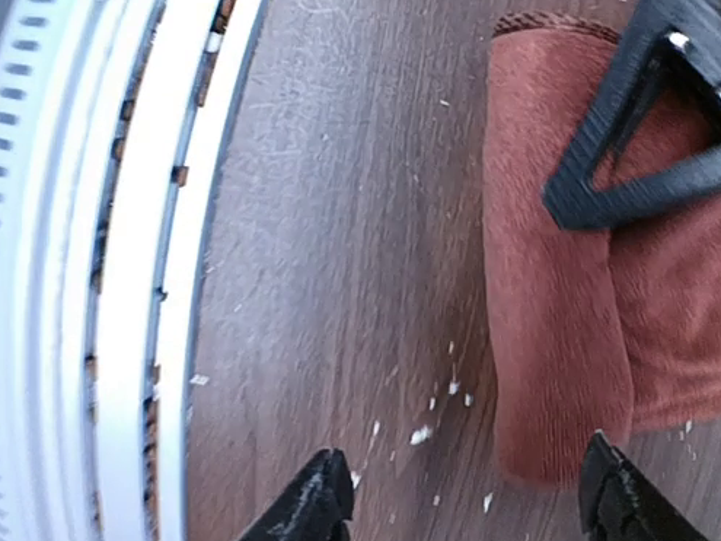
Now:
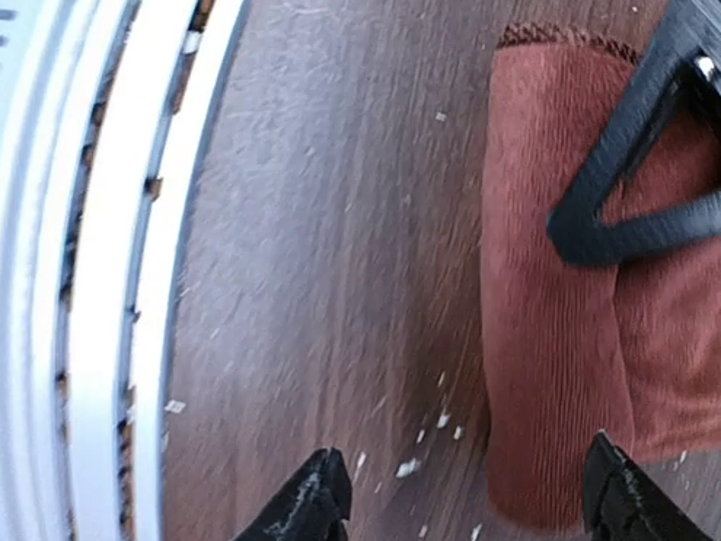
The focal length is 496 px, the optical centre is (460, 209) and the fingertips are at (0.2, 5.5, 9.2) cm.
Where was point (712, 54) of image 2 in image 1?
[683, 29]
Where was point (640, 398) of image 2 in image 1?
[639, 362]
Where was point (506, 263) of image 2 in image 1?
[505, 228]
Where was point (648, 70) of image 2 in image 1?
[628, 48]
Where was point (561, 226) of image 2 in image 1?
[554, 192]
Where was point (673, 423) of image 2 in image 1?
[675, 389]
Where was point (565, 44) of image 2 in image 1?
[552, 28]
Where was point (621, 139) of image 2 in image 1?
[606, 111]
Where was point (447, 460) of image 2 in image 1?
[458, 427]
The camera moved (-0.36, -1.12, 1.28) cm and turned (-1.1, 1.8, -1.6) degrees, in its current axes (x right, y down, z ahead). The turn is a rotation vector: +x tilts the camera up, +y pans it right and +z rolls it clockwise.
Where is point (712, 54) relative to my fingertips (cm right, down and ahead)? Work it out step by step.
Same point in image 1: (683, 29)
Lens distortion: significant, but it mostly cancels in the depth
Without the rotation = (683, 29) rotated by (1.1, -1.8, 1.6) degrees = (671, 27)
Disparity in x = 671 - 712 = -41 px
Pixels from centre = 671 - 460 = 211 px
Depth = (focal length * move right - pixels from centre * move ahead) / disparity = (496 * (-0.36) - 211 * 1.28) / (-41) = (-178.56 - 270.08) / (-41) = -448.64 / (-41) = 10.9 cm
Right of the camera ≈ 6.3 cm
Down from the camera ≈ -3.9 cm
Offset = (right, down, depth) - fingertips = (6.3, -3.9, 10.9) - (0.2, 5.5, 9.2) = (6.1, -9.4, 1.7) cm
Is that point where the fingertips would close? no
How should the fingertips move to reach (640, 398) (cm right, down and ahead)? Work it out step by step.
Same point in image 1: (639, 362)
Lens distortion: too large to triangulate
Estimated depth ≈ 15.7 cm
Right of the camera ≈ 6.3 cm
Down from the camera ≈ 6.6 cm
Offset = (right, down, depth) - fingertips = (6.3, 6.6, 15.7) - (0.2, 5.5, 9.2) = (6.1, 1.1, 6.5) cm
Is that point where the fingertips would close? no
